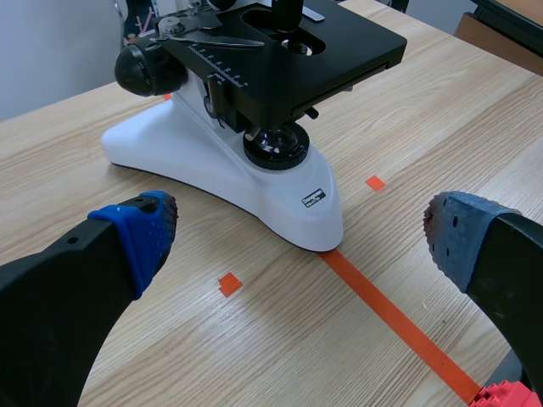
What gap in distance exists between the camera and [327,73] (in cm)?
21.6

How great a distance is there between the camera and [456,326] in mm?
303

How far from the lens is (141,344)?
11.21 inches

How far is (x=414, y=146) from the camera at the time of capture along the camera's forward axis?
17.72 inches

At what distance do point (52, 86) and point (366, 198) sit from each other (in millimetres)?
1278

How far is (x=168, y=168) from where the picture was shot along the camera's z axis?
0.37 meters

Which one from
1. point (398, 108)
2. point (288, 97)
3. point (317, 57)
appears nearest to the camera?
point (288, 97)

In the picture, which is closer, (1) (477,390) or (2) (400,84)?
(1) (477,390)

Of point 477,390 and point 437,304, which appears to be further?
point 437,304

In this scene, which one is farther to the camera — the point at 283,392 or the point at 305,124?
the point at 305,124

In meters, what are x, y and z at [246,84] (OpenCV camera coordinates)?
(-0.018, -0.078, 0.208)

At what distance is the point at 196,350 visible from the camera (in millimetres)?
283

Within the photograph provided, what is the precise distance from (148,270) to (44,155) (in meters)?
0.41

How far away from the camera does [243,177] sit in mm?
323

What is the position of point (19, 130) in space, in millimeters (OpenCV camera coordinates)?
(-342, -106, 442)

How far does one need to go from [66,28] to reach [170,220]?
55.96 inches

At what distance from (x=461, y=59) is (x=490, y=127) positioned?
192 millimetres

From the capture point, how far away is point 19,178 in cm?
39.0

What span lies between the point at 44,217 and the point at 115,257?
0.34m

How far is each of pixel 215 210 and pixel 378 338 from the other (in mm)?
209

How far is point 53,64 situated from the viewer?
1164 millimetres

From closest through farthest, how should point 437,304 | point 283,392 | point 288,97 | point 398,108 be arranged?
point 288,97, point 283,392, point 437,304, point 398,108

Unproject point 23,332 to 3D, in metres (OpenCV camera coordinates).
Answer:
(-0.047, 0.023, 0.062)
